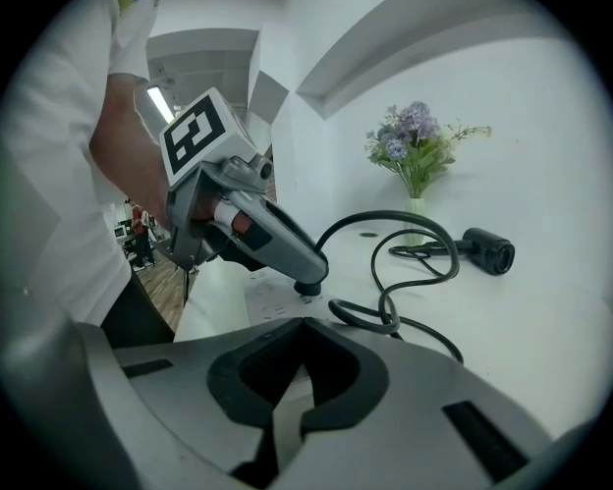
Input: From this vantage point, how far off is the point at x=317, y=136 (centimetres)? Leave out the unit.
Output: 71.6
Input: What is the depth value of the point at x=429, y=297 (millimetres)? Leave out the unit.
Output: 173
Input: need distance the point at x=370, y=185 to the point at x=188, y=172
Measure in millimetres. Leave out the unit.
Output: 619
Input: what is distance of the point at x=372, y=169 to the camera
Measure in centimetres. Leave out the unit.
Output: 53.2
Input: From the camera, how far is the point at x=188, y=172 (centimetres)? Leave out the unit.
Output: 8.3
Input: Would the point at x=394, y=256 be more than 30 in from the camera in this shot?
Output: No.
